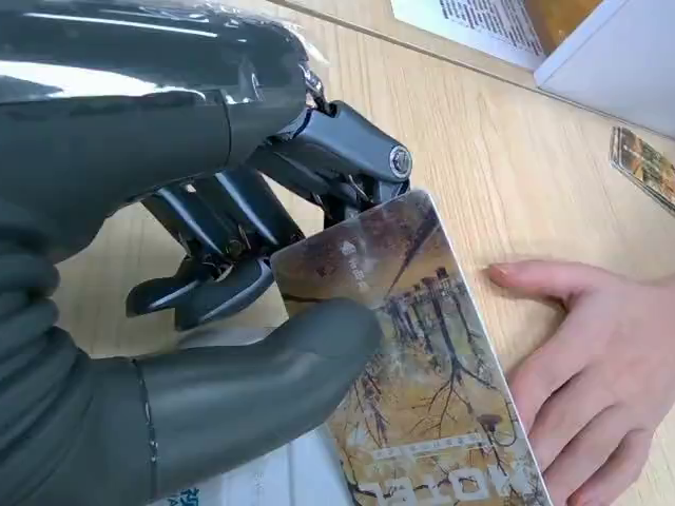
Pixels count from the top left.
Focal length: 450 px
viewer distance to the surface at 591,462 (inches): 8
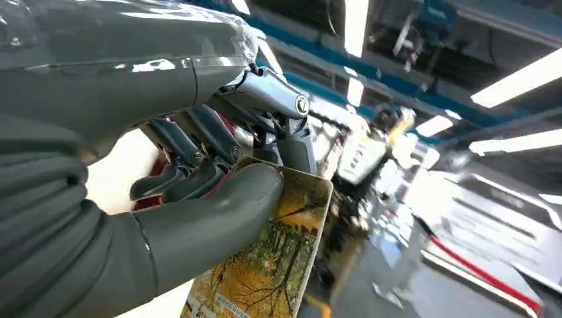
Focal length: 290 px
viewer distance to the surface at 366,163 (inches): 70
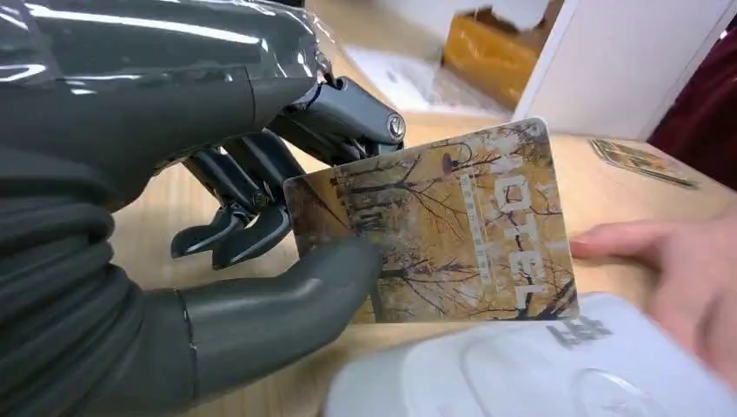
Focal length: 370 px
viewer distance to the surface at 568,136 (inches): 16
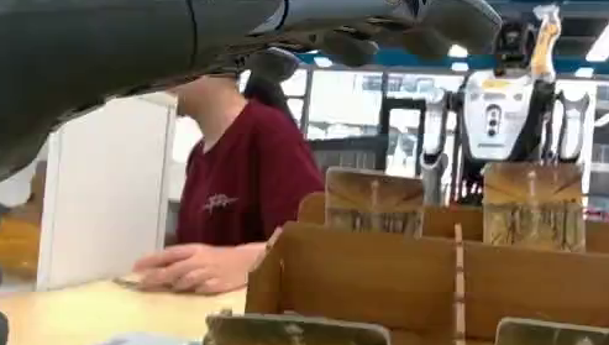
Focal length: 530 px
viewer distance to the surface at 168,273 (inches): 26
